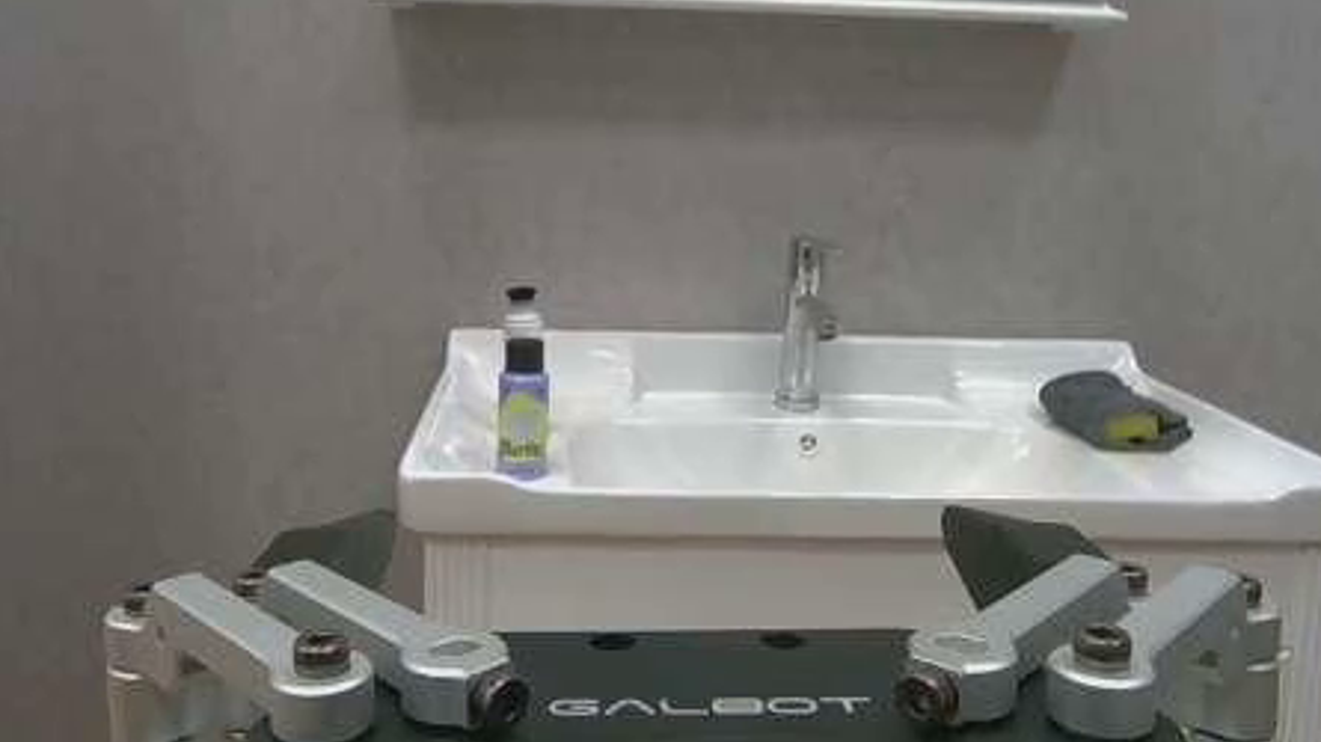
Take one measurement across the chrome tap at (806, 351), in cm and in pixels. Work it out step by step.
Real size ~ 19.5 cm
Edge pixels: (800, 412), (818, 241)
Apparent size = sqrt((818 - 800)**2 + (412 - 241)**2) = 172 px
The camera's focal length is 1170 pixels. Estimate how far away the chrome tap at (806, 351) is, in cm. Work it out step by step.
Distance = focal length * real size / apparent size = 1170 * 19.5 / 172 = 132.6 cm
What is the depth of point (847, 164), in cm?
136.4
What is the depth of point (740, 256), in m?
1.371
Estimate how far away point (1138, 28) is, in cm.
136.3
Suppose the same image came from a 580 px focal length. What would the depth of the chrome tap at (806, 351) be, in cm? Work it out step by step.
Distance = focal length * real size / apparent size = 580 * 19.5 / 172 = 65.8 cm
